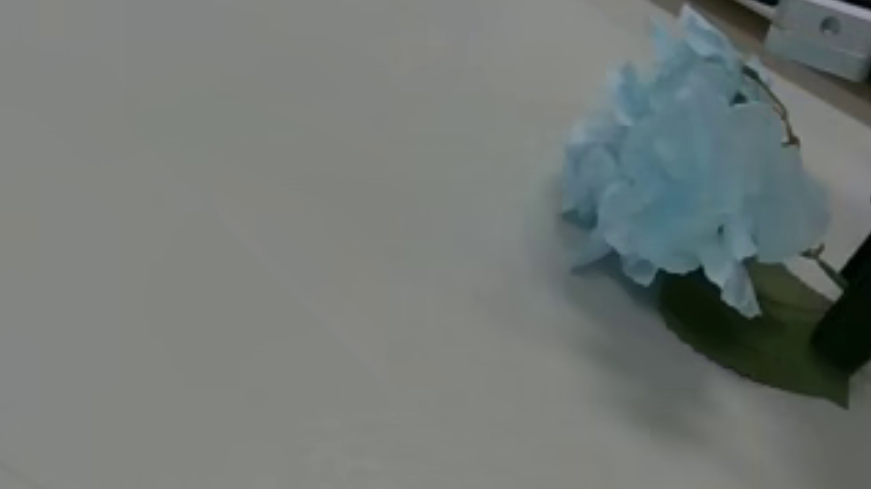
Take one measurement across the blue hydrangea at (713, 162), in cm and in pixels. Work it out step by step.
Physical size ≈ 8.7 cm
Edges: (622, 272), (769, 96)
Size in the image = sqrt((769 - 622)^2 + (272 - 96)^2) = 229 px
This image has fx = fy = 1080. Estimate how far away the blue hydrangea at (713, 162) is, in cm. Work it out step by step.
Distance = focal length * physical size / size in the image = 1080 * 8.7 / 229 = 41.0 cm
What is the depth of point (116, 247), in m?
0.357
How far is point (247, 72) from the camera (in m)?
0.441
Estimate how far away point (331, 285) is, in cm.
37.8
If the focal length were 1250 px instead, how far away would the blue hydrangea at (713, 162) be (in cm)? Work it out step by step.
Distance = focal length * physical size / size in the image = 1250 * 8.7 / 229 = 47.5 cm
